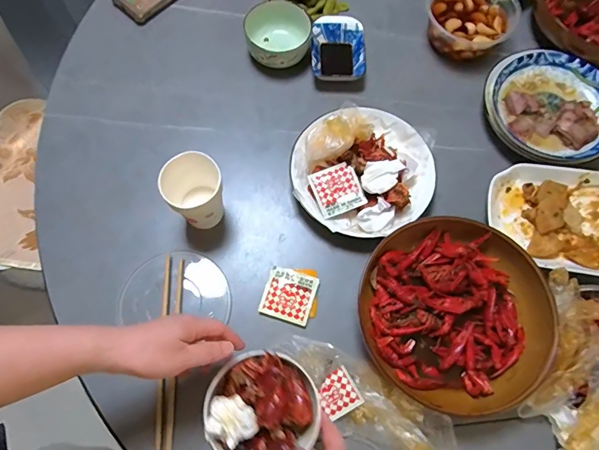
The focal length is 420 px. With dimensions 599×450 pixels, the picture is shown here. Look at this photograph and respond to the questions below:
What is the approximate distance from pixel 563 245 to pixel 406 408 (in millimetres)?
317

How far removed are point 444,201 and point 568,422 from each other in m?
0.302

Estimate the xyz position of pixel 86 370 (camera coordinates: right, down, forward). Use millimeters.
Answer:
(-182, 124, 358)

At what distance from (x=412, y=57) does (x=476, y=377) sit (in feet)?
1.658

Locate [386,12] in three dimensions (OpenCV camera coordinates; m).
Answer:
(0.154, -0.376, 0.753)

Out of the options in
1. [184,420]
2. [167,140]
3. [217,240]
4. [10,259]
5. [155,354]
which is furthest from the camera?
[10,259]

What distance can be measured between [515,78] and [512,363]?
1.426 ft

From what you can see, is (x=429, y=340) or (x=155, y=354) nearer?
(x=155, y=354)

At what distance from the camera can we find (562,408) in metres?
0.516

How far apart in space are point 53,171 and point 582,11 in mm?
892

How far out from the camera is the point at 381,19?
2.438 ft

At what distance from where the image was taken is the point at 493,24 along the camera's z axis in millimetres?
694

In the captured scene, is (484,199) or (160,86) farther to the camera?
(160,86)

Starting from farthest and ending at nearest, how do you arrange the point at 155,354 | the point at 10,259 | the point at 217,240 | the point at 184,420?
the point at 10,259 > the point at 217,240 > the point at 184,420 > the point at 155,354

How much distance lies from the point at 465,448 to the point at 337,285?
24.7cm

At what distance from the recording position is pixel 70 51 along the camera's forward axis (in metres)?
0.698

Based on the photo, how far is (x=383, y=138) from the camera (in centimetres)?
62.3

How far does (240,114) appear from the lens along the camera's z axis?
67.4 centimetres

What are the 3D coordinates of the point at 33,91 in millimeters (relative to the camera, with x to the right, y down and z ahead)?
(-636, -319, 1007)

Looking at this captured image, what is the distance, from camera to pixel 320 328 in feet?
1.814

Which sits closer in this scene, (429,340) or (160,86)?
(429,340)

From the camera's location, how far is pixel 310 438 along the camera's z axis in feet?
1.441

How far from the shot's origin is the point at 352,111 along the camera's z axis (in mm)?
633
